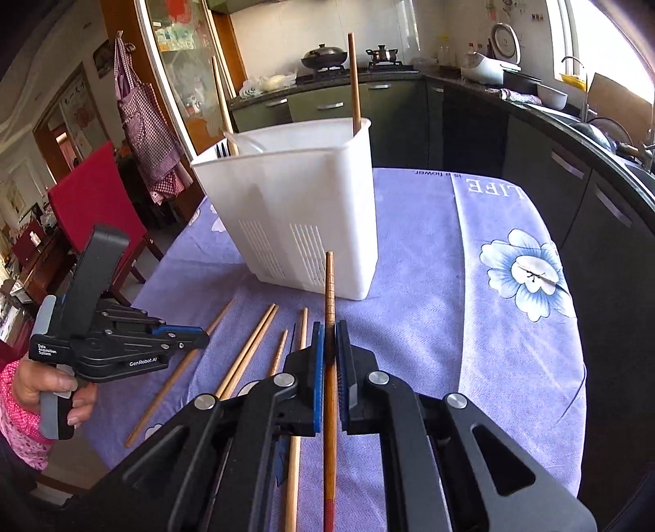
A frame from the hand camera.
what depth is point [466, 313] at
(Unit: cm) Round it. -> 21
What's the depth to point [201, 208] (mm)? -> 465
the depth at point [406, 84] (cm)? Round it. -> 118
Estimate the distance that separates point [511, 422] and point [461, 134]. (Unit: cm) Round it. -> 124
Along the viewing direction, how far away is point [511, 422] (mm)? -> 132
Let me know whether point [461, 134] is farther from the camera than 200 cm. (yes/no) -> no
